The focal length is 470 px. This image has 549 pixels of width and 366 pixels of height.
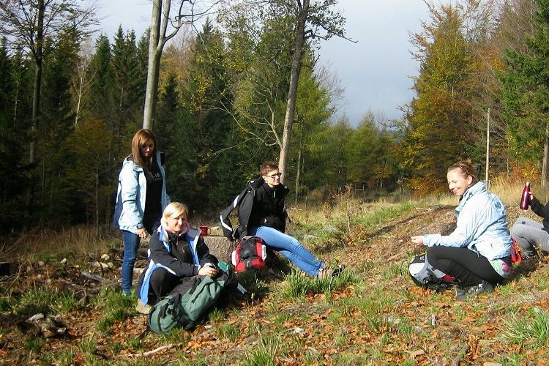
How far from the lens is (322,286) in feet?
16.4

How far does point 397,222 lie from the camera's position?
10.6 meters

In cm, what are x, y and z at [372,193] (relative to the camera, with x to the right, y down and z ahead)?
(811, 87, 3834)

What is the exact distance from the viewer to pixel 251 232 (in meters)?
5.81

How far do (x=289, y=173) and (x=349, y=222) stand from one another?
21599 millimetres

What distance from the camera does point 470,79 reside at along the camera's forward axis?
90.5 feet

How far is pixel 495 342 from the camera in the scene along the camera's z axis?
130 inches

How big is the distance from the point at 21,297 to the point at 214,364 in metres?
3.09

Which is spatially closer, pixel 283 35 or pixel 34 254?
pixel 34 254

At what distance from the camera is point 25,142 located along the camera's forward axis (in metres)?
16.9

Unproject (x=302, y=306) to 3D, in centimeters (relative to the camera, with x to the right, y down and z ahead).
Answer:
(28, 122, 460)

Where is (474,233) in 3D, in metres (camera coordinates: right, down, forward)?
(1.92, 0.48, 4.46)

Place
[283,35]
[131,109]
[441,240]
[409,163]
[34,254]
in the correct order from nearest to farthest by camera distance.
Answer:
[441,240] → [34,254] → [283,35] → [409,163] → [131,109]

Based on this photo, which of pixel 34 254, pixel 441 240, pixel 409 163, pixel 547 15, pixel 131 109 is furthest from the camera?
pixel 131 109

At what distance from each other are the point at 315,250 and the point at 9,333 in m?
4.63

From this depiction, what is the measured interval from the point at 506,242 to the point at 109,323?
395 centimetres

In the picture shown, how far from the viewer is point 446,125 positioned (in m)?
27.9

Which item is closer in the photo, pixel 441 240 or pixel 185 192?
pixel 441 240

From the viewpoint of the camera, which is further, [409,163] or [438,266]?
[409,163]

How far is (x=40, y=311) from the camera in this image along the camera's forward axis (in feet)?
16.4

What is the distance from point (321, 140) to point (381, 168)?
507 inches

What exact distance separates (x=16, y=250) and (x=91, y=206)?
73.8ft

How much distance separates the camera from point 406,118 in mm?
32000
